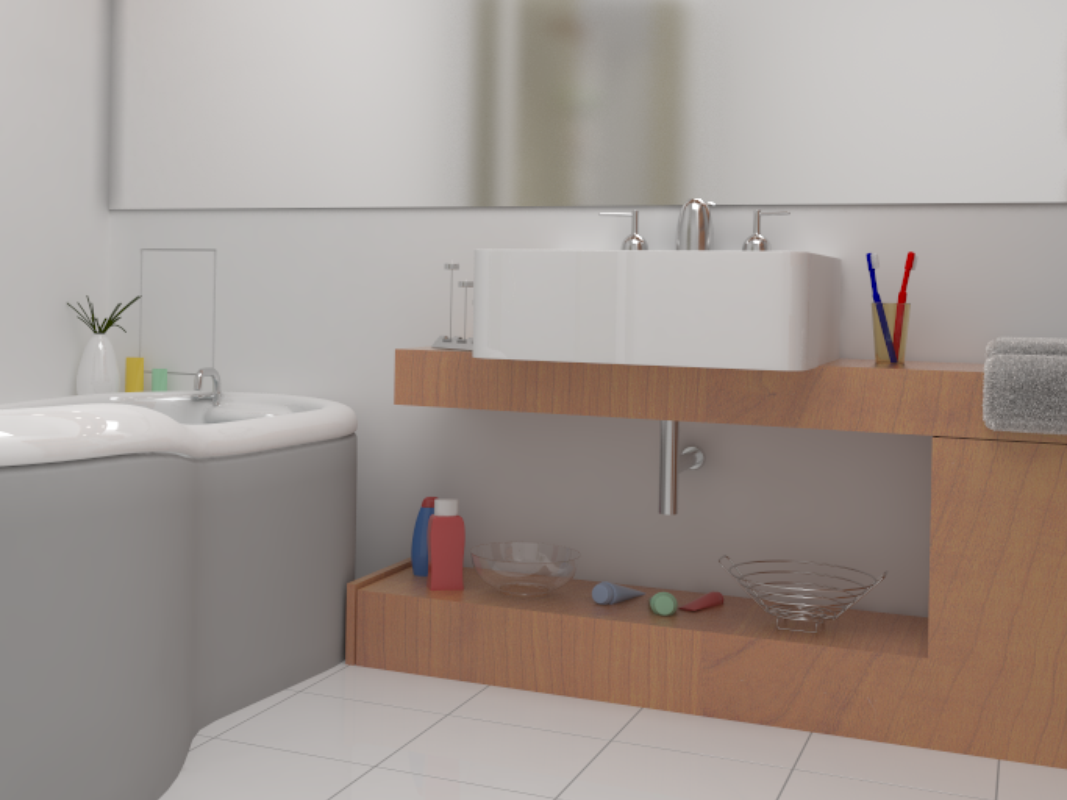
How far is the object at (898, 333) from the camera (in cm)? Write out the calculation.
Edges: (887, 301), (887, 366)
Real span ≈ 13.2 cm
Apparent span = 366 − 301 = 65 px
Focal length ≈ 1390 px
Depth = focal length × real span ÷ apparent span = 1390 × 13.2 ÷ 65 = 282.3 cm
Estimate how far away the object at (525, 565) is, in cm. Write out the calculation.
Edges: (472, 560), (575, 567)
Real span ≈ 23.1 cm
Apparent span = √((575 − 472)² + (567 − 560)²) = 103 px
Depth = focal length × real span ÷ apparent span = 1390 × 23.1 ÷ 103 = 311.7 cm
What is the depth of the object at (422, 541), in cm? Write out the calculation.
Edges: (425, 497), (418, 576)
Real span ≈ 18.6 cm
Apparent span = √((425 − 418)² + (576 − 497)²) = 79 px
Depth = focal length × real span ÷ apparent span = 1390 × 18.6 ÷ 79 = 327.3 cm
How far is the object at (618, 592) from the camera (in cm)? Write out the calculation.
Edges: (591, 593), (643, 593)
Real span ≈ 11.4 cm
Apparent span = 643 − 591 = 52 px
Depth = focal length × real span ÷ apparent span = 1390 × 11.4 ÷ 52 = 304.7 cm
